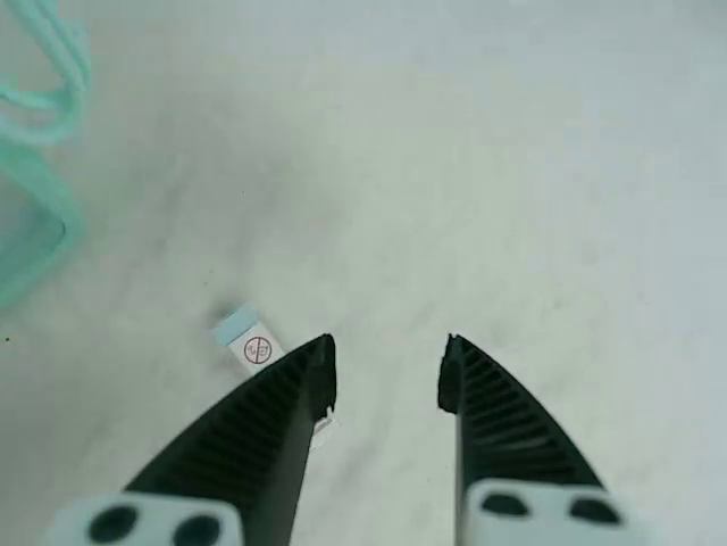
Input: What's the 3D distance point column 275, row 179 to point column 274, row 415, in inches? Roughly is fine. Just the number.
Output: 6
Input: Depth of point column 227, row 60 from the viewer, in inches? Roughly is fine. Just the number.
Output: 9
Input: I'm checking: point column 275, row 179 further than 5.1 inches from the camera? (Y/N)
Output: Y
